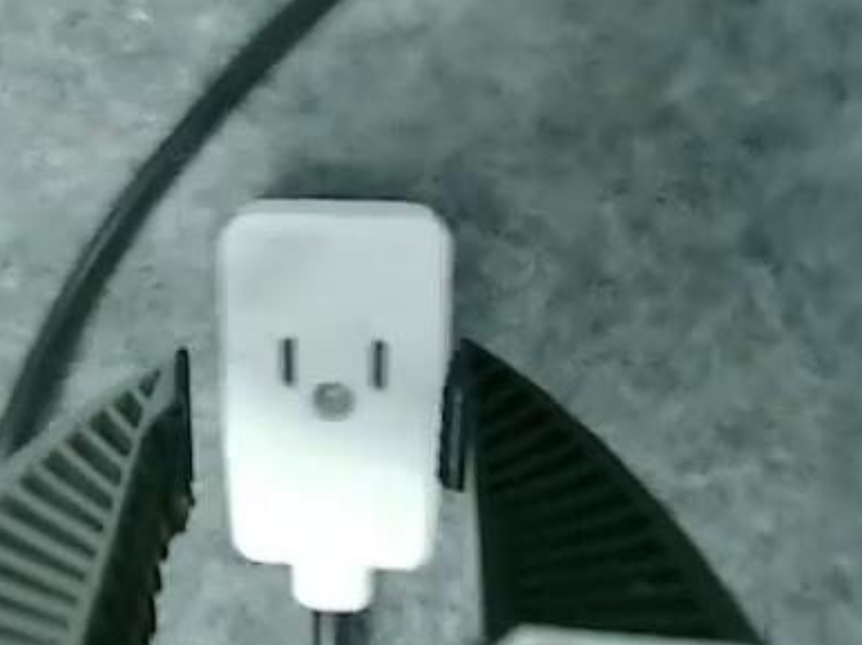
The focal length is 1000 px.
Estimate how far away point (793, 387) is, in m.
0.148
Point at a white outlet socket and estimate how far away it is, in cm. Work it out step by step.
Pixel: (331, 378)
Edge pixels: (336, 201), (336, 612)
Apparent size = 612 - 201 = 411 px
Physical size: about 5.8 cm
Depth = focal length * physical size / apparent size = 1000 * 5.8 / 411 = 14.1 cm
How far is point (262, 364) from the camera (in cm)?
13.3
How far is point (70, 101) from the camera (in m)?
0.152
